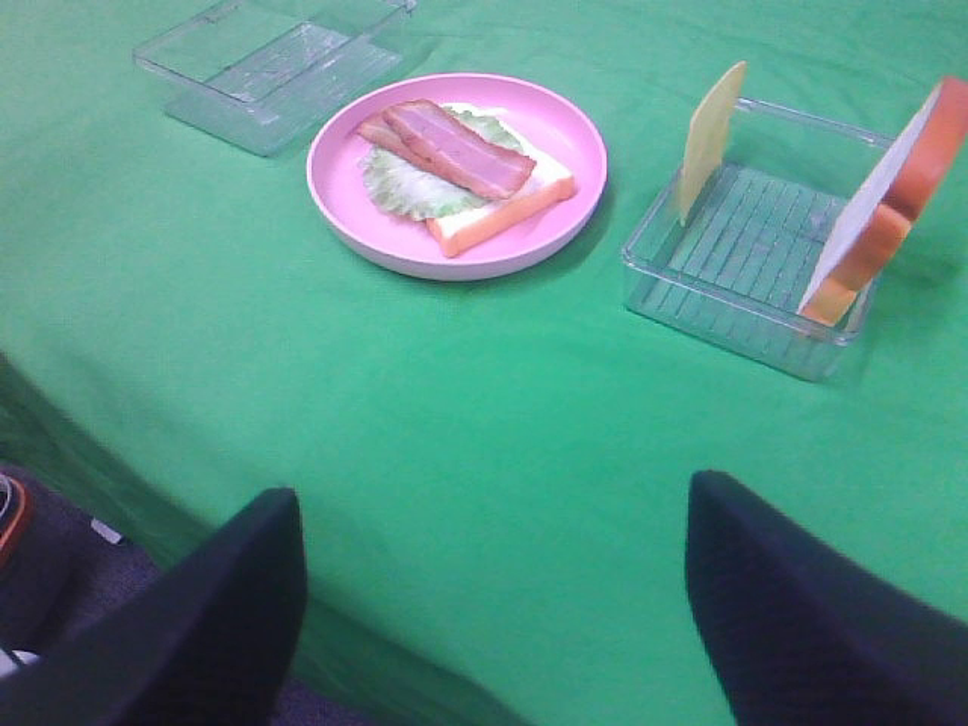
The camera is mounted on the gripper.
Input: To drag the sandwich at (454, 158) away from the cheese at (711, 136), should I pull it rightward in the picture?
Output: no
Input: Moving the cheese at (711, 136) which way, right or left, would make it less off-centre in the picture?
Output: left
